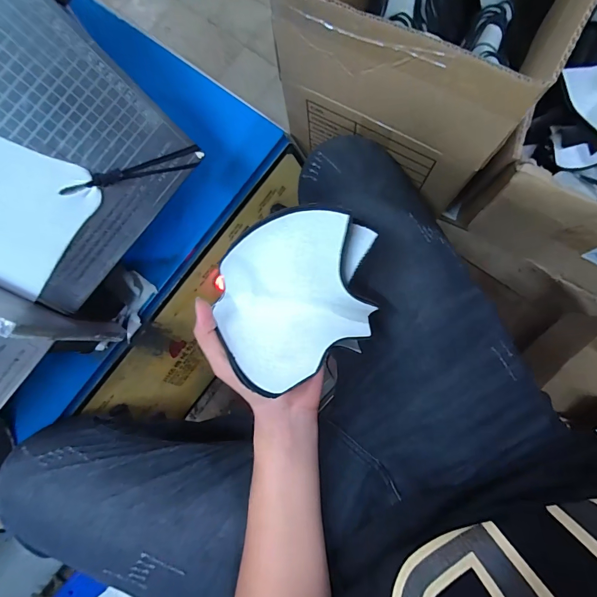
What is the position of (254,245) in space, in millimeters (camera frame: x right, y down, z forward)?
(-41, -50, 348)

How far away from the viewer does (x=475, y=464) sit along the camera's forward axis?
1.116 ft

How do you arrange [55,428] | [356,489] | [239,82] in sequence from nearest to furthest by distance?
[356,489] < [55,428] < [239,82]

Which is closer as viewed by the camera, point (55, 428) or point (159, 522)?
point (159, 522)

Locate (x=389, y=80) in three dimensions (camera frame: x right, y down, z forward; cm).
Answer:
(10.1, -24.2, 40.9)

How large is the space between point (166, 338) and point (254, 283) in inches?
11.10

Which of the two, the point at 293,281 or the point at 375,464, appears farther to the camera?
the point at 375,464

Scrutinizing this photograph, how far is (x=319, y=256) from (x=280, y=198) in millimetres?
313

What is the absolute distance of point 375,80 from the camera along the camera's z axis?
1.381ft

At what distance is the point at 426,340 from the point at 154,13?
7.122 feet

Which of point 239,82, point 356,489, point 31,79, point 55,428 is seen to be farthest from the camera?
point 239,82

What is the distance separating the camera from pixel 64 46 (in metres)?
0.319

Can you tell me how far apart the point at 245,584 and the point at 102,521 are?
0.177 metres

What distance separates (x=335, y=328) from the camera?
1.171ft

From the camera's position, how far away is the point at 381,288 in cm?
43.2

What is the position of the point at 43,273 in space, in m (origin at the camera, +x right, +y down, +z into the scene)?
(-0.258, -0.026, 0.372)

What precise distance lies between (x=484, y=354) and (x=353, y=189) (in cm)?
24.6

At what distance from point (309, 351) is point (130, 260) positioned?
13.47 inches

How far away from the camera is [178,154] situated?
15.77 inches

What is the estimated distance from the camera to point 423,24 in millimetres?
614

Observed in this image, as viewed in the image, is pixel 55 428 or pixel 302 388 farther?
pixel 55 428

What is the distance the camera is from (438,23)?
2.012 ft

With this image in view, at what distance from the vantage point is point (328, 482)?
40.4cm
